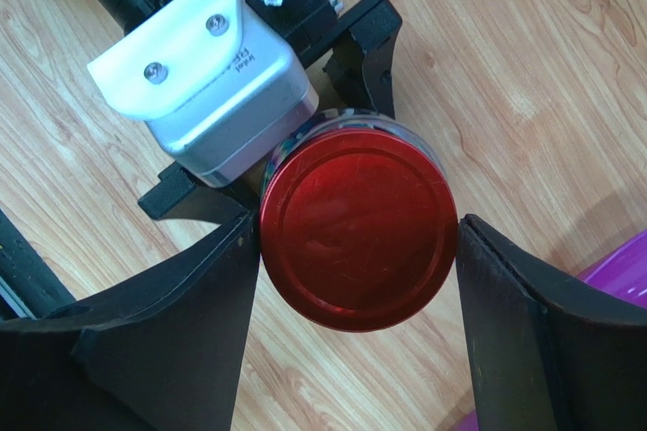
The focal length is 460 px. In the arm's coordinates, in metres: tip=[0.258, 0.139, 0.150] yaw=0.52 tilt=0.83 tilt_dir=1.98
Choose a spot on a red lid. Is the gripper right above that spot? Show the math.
Red lid: at (358, 222)
Where the gripper would land: (352, 224)
Error right in the picture: about 0.001 m
Error up in the picture: about 0.003 m
Picture right, in the arm's axes = (cos(yaw), sin(yaw)) = (cos(0.52), sin(0.52)) = (0.868, 0.497)
Picture up, in the arm's axes = (-sin(yaw), cos(yaw)) = (-0.497, 0.868)
Move = error right * picture right + error up * picture up = 0.001 * (0.868, 0.497) + 0.003 * (-0.497, 0.868) = (-0.001, 0.003) m
Goal = tip + move = (0.258, 0.139) + (-0.001, 0.003) = (0.257, 0.142) m
Distance to move = sqrt((-0.001)^2 + 0.003^2) = 0.003 m
Lined up (within 0.02 m)? 0.003 < 0.02, so yes
